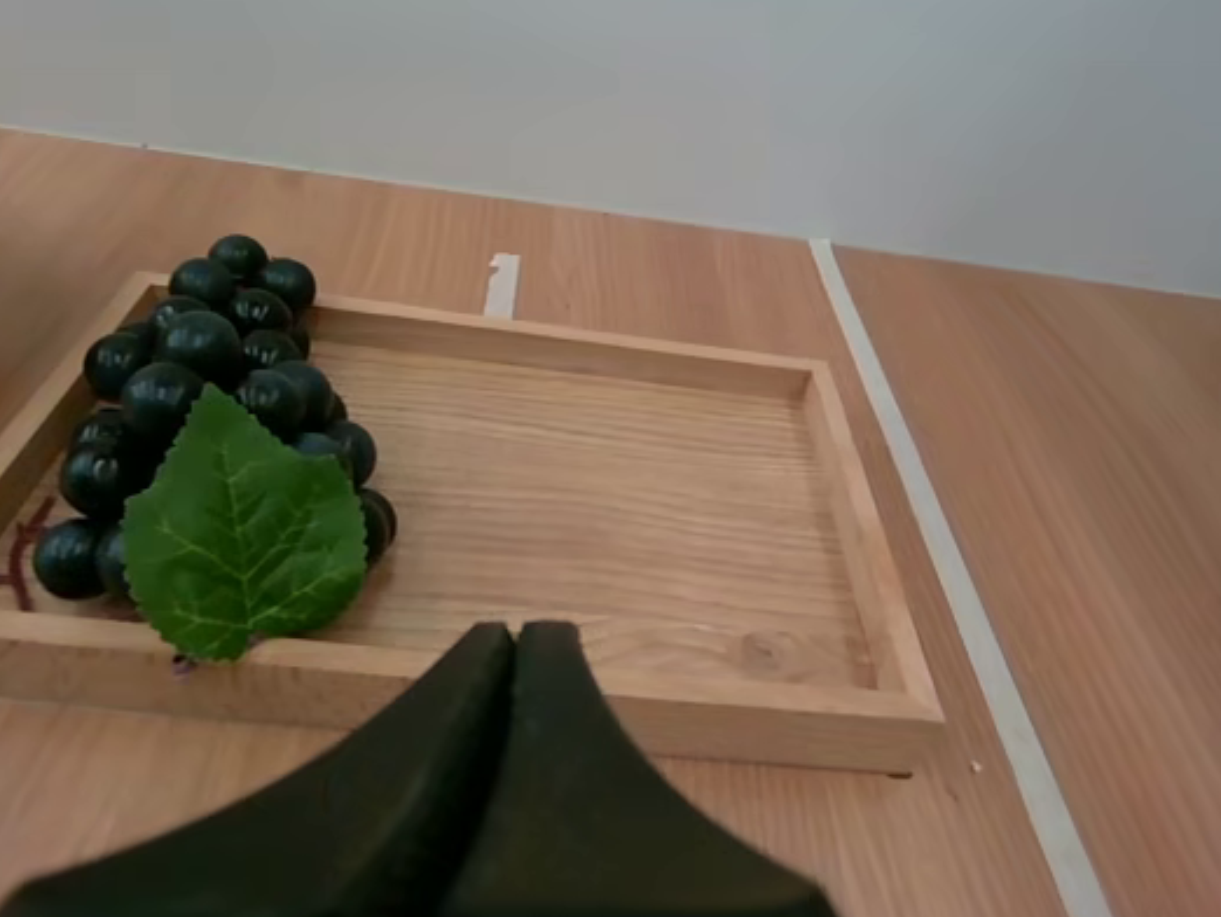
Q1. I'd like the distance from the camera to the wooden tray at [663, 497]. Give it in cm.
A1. I'd estimate 30 centimeters.

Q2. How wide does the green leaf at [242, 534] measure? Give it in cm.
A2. The green leaf at [242, 534]: about 5 centimeters.

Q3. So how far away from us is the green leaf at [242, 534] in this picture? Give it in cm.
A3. Depth: 21 centimeters.

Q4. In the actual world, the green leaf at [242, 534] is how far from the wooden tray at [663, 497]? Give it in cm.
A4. approx 14 centimeters

